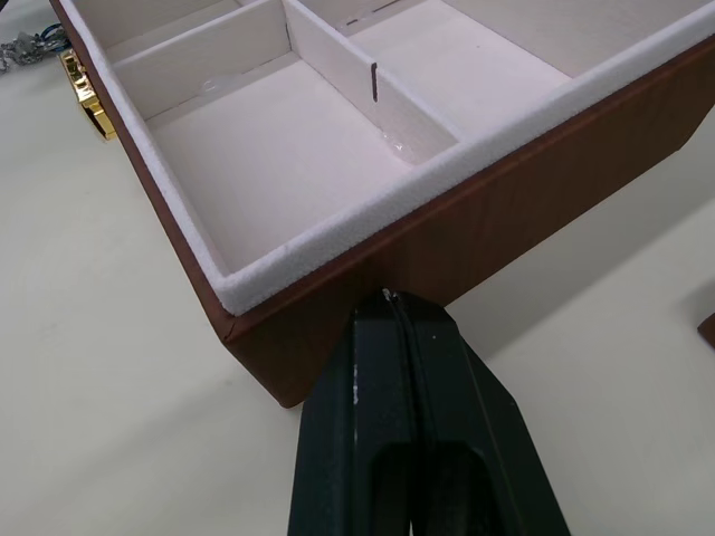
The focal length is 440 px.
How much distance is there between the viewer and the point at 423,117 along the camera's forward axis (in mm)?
138

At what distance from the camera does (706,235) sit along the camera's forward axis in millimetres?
139

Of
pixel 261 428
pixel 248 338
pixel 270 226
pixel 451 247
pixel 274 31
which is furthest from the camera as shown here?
pixel 274 31

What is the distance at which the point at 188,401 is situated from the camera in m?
0.13

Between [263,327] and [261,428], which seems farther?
[261,428]

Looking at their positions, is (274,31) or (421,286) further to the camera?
(274,31)

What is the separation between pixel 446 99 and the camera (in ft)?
0.58

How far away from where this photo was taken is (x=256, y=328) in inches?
3.26

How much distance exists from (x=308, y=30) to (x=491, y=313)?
136 millimetres

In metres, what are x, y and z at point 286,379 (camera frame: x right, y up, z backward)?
(-0.016, -0.026, -0.102)

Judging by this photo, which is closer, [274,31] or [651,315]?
[651,315]

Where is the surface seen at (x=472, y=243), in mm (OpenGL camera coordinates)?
(29, 6, -107)

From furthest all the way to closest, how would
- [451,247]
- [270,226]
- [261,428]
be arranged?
1. [270,226]
2. [261,428]
3. [451,247]

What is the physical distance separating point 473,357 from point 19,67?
307 millimetres

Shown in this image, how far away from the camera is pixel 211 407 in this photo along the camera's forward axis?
128 millimetres

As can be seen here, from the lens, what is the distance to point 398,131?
159 mm

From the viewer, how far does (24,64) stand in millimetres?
249

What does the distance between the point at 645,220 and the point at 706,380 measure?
0.175 ft

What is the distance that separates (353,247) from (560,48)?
0.487 feet

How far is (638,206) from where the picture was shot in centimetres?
14.6

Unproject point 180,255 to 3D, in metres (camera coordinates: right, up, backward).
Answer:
(-0.036, 0.002, -0.090)

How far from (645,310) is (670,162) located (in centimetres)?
6.3

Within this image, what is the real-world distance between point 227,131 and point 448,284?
119 mm
